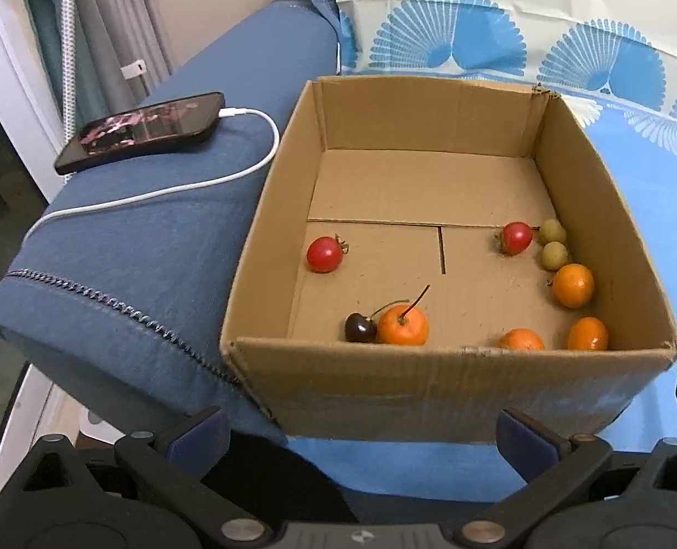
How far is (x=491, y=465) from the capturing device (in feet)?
0.920

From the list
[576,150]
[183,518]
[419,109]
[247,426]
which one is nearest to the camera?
[183,518]

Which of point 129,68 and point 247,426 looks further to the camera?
point 129,68

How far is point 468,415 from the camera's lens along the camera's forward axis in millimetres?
254

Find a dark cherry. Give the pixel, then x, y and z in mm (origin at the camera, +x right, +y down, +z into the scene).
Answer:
[360,328], at (16, 41, 310)

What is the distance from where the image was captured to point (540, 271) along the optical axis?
35.6cm

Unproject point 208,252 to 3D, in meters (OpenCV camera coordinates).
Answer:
(-0.092, -0.017, 0.281)

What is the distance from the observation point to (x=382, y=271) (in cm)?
37.7

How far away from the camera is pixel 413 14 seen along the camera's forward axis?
585mm

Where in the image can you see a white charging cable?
(178,188)

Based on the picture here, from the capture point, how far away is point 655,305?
21.3 cm

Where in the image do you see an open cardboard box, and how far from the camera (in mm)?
(447, 391), 231 mm

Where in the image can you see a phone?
[142, 128]

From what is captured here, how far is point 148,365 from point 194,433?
0.131m

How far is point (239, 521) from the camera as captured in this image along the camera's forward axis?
60mm

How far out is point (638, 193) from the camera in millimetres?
450

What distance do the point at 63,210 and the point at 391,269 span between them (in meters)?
0.287

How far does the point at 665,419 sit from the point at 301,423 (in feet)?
1.059

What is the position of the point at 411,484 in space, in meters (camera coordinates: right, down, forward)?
(0.056, 0.163, 0.283)

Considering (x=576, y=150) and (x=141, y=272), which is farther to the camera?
(x=576, y=150)

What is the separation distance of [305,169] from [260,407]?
246 millimetres
